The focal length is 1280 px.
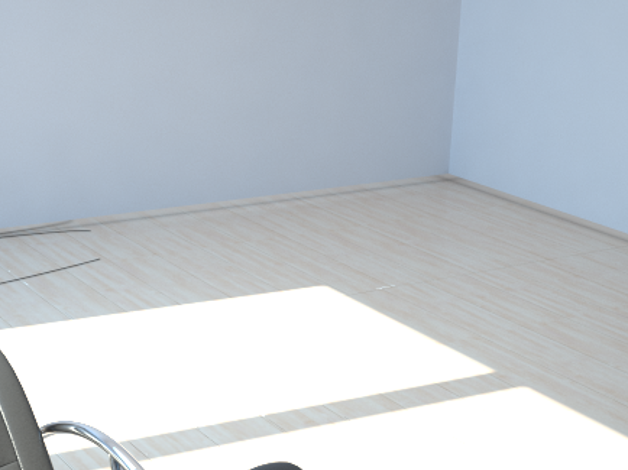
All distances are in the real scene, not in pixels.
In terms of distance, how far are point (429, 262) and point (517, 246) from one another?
0.60m

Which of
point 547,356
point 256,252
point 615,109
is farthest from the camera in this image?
point 615,109

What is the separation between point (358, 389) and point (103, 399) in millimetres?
949

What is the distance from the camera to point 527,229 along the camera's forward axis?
712 cm

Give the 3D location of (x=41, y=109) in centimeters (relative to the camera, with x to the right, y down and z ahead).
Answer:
(-138, -63, 656)

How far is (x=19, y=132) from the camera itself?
6.53 m

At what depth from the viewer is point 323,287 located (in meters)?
6.00

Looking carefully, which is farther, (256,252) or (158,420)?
(256,252)

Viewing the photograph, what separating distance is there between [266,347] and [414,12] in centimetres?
317

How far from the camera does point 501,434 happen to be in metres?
4.47

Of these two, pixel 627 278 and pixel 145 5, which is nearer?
pixel 627 278

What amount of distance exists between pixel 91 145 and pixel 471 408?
9.62ft

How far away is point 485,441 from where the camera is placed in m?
4.41

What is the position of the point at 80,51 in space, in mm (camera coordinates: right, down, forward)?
(-1187, -929, 6607)

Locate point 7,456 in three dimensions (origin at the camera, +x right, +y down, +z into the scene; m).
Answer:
(-0.72, 0.52, 2.97)

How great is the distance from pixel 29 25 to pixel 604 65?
3.01 m

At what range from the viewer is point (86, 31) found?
660 centimetres

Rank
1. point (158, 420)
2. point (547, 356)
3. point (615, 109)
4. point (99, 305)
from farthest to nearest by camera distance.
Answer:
point (615, 109), point (99, 305), point (547, 356), point (158, 420)

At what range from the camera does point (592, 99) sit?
278 inches

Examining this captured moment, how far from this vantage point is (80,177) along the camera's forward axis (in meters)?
6.77

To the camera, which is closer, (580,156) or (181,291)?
(181,291)

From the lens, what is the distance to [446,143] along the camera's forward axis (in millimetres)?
8102

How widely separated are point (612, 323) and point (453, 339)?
30.7 inches
